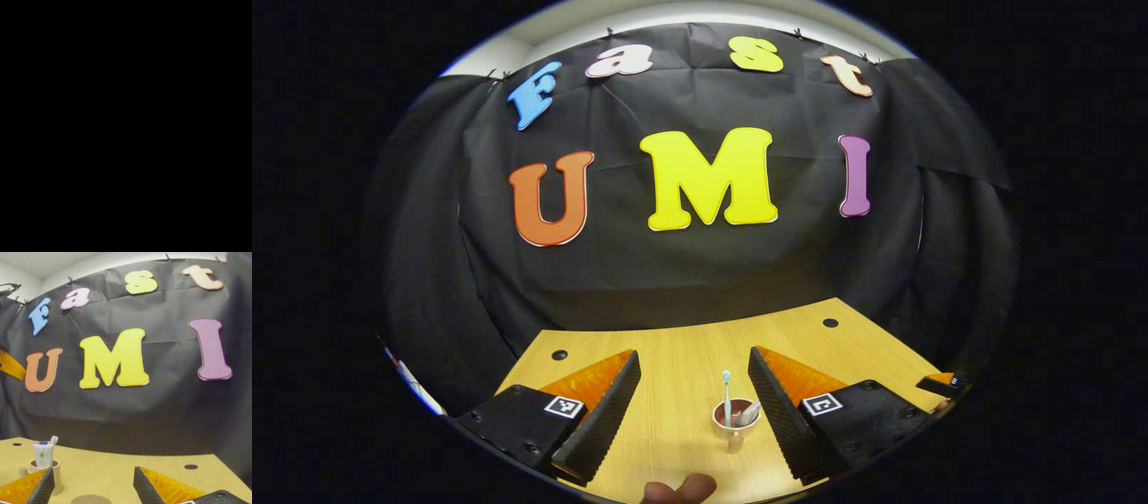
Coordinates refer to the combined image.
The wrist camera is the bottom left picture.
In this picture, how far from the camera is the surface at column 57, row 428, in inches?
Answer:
Approximately 29.1 in
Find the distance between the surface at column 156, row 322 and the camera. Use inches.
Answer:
Approximately 28.3 in
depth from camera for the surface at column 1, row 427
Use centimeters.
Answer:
Approximately 91.2 cm
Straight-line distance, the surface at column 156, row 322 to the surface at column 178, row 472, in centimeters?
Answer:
Approximately 69.7 cm
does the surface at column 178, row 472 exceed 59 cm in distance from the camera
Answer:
No
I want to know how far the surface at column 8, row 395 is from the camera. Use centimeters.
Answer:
Approximately 93.9 cm
